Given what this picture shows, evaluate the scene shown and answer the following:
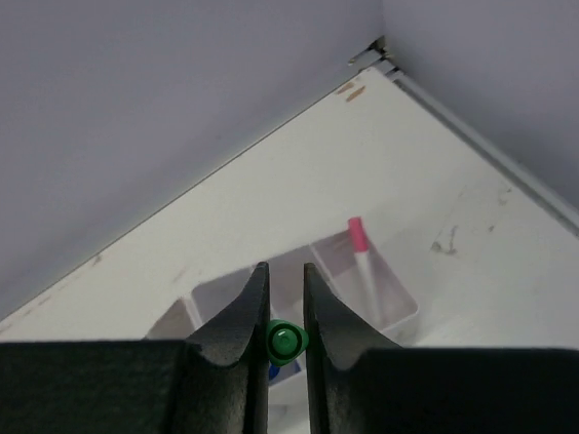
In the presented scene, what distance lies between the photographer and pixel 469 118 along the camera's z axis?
477 mm

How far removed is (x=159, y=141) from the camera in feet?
1.649

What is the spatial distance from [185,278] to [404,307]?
263mm

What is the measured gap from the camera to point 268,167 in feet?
1.686

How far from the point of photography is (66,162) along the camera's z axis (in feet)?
1.504

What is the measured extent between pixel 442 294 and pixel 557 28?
24.2 cm

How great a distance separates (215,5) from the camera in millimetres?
418

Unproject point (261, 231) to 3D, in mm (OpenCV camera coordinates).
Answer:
(-33, 17, 473)

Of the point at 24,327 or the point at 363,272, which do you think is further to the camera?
the point at 24,327

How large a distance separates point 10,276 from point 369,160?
489mm

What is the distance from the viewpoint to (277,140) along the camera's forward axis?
53.0 centimetres

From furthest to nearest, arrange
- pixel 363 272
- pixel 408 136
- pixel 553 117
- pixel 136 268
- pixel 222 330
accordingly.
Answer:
1. pixel 136 268
2. pixel 408 136
3. pixel 553 117
4. pixel 363 272
5. pixel 222 330

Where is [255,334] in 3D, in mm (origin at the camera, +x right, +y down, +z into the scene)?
(-7, 25, 87)

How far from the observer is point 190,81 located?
1.529 feet

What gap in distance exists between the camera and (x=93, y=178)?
49.2cm

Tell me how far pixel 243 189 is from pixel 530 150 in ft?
1.067

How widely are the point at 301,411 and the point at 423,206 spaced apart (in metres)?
0.238

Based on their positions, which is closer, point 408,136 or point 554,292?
point 554,292

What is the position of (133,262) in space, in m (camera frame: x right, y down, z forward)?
(-0.196, 0.057, 0.509)

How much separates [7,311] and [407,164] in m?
0.552

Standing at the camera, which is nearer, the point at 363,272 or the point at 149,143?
the point at 363,272

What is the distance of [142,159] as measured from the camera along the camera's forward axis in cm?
50.9

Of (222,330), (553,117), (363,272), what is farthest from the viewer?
(553,117)
